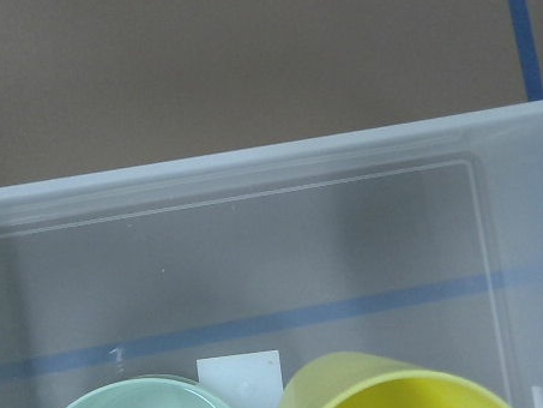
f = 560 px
Depth to the point at 264,33, please. Measure in m.
0.310

I'd like to know the distance between the point at 264,33 and the point at 13,276. Measure in m.
0.191

In this image, is the point at 13,276 over 0.67 metres away from the camera?
no

Which has more distance from the camera: the point at 183,351 or the point at 464,395?
point at 183,351

What distance separates the point at 82,304 from the point at 464,395? Measure in m.
0.197

How far does the point at 400,311 lie from the point of view of this shot? Measure in m.
0.314

So which is further, the point at 314,147 or the point at 82,304?
point at 82,304

Let me check the distance from the point at 314,147 to the point at 400,311. Measure in m.
0.144

